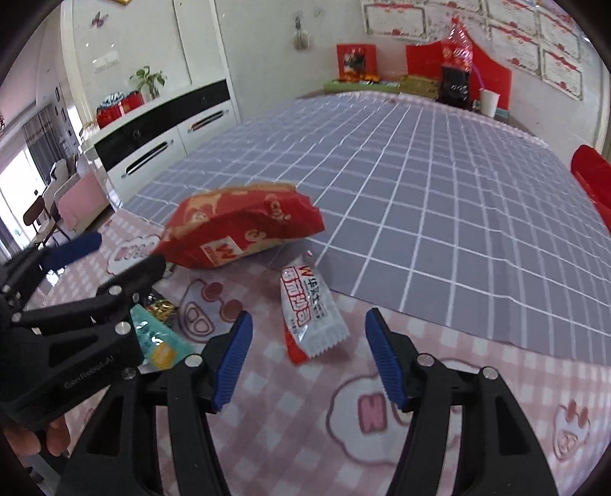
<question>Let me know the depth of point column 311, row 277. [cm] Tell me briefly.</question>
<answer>14.4 cm or so.</answer>
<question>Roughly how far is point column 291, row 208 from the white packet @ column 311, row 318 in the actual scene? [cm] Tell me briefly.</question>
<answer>Best guess: 6.5 cm.</answer>
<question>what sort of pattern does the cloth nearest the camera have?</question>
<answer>it's a pink and white checked cloth with cartoon characters on it.</answer>
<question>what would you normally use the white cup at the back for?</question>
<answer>holding a drink</answer>
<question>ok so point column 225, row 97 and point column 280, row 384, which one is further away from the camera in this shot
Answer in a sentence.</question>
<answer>Point column 225, row 97, it's more distant.</answer>
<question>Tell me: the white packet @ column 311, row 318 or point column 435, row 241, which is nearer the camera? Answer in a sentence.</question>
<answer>Pretty sure it's the white packet @ column 311, row 318.</answer>
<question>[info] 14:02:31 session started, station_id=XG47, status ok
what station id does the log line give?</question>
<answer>the log gives the station id as XG47.</answer>
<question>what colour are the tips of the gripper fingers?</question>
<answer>blue</answer>
